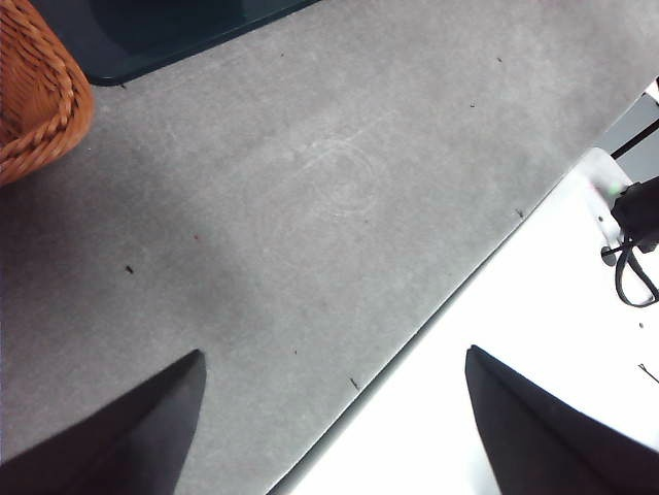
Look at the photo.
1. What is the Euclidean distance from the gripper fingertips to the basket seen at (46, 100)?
21 centimetres
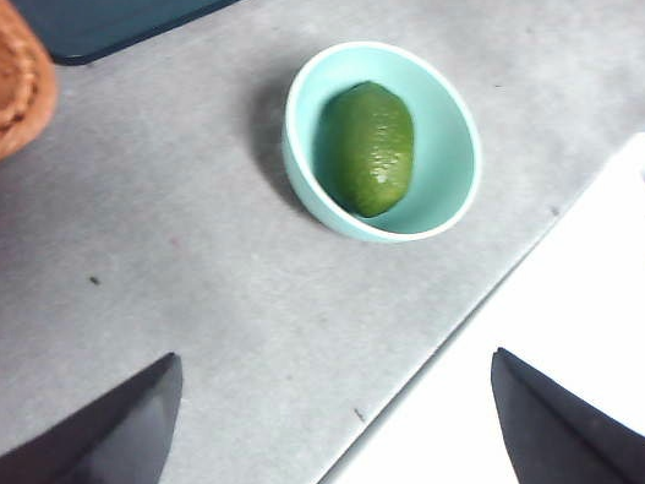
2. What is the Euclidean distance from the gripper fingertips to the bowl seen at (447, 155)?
25 centimetres
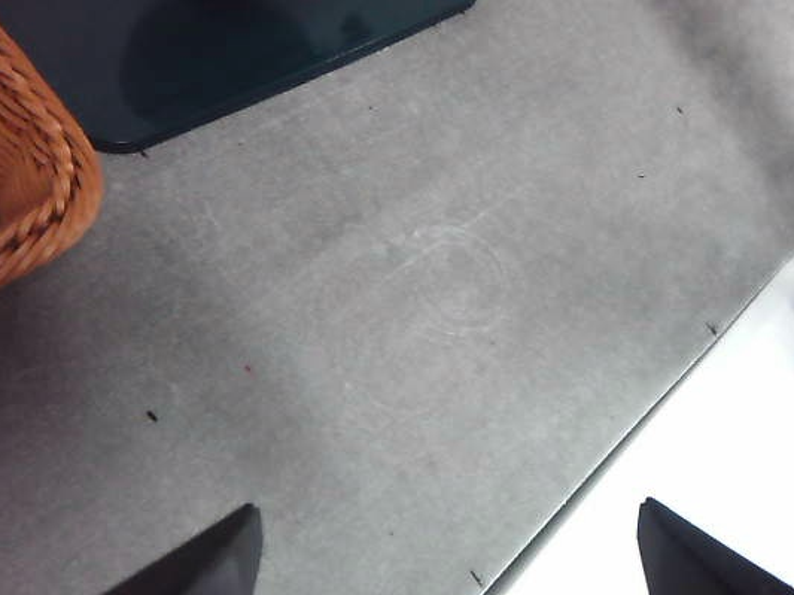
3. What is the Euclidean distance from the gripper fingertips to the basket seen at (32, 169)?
21 centimetres
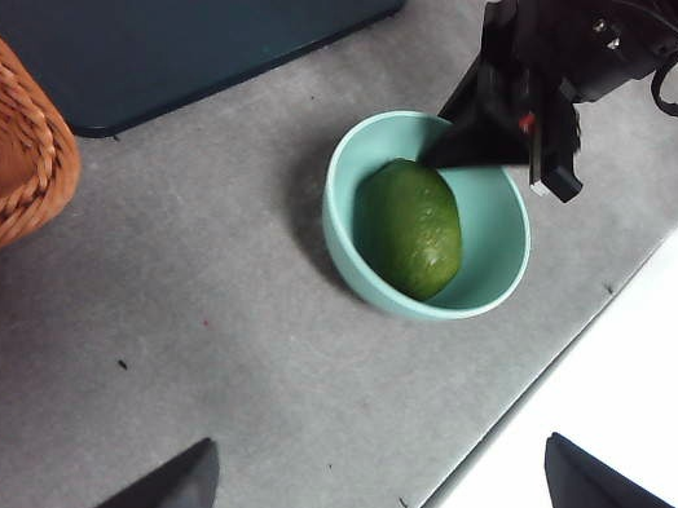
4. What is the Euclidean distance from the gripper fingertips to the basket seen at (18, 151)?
21 centimetres
